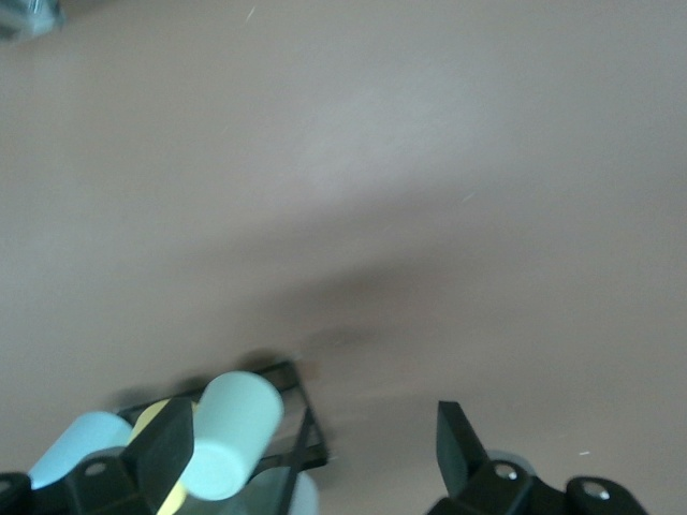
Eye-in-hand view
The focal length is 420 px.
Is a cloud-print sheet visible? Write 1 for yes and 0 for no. 0
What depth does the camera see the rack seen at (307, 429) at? roughly 43.1 cm
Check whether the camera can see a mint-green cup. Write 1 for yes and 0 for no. 1
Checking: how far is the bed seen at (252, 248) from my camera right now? The camera can't see the bed from here.
